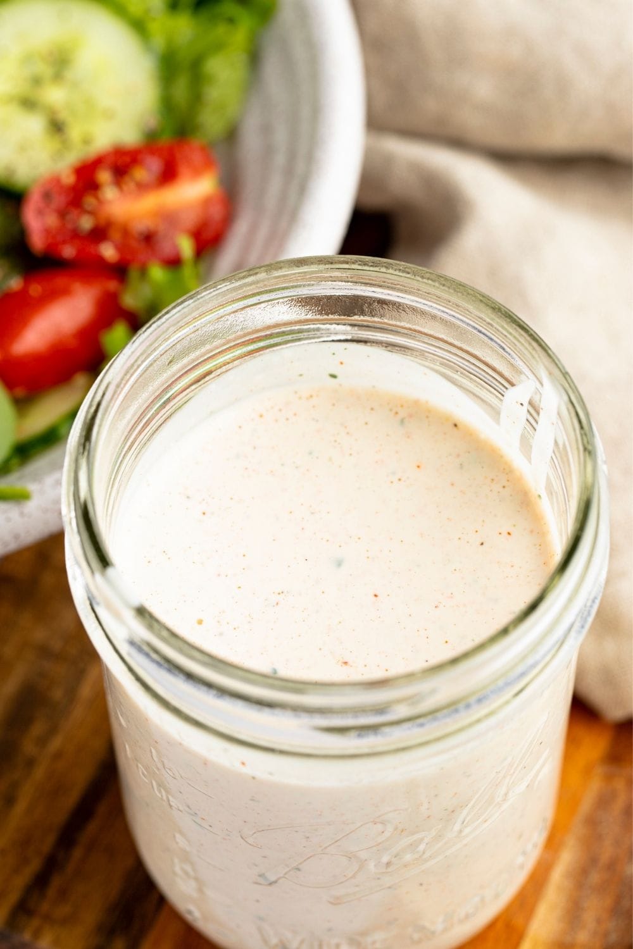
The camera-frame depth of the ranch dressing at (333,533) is 0.308 metres.
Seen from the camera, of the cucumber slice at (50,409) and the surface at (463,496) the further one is the cucumber slice at (50,409).
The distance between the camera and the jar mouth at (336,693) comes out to 0.264 metres.
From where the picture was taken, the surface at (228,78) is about 0.427 metres away.
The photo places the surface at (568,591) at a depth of 0.275 metres.
